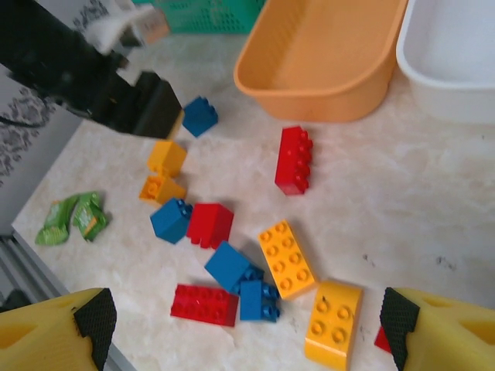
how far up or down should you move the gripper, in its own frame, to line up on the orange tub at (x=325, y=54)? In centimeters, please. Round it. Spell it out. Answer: up: six centimetres
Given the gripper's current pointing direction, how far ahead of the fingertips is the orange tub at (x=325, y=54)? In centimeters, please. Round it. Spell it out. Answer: thirty-four centimetres
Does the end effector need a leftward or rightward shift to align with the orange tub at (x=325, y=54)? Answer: right
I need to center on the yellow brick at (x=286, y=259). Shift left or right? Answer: right
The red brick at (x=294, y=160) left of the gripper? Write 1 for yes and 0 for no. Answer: 0
